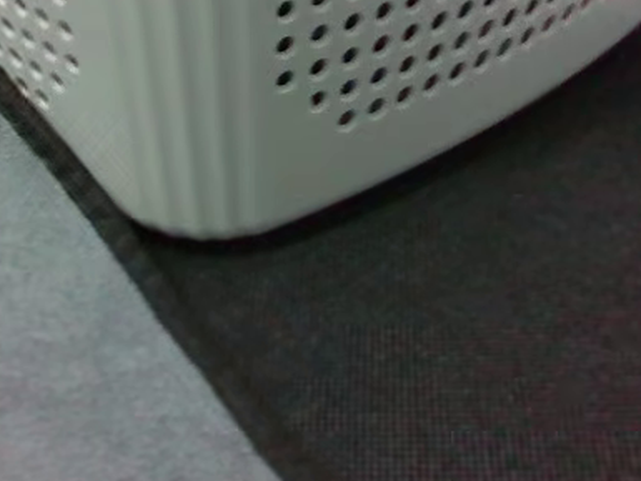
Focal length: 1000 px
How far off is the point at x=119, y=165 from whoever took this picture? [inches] 11.3 in
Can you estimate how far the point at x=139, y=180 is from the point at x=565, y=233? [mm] 129 mm
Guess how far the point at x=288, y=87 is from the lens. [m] 0.261 m
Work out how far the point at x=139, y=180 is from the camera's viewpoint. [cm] 28.6 cm
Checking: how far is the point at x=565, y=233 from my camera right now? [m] 0.312 m
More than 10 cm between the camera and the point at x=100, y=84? yes
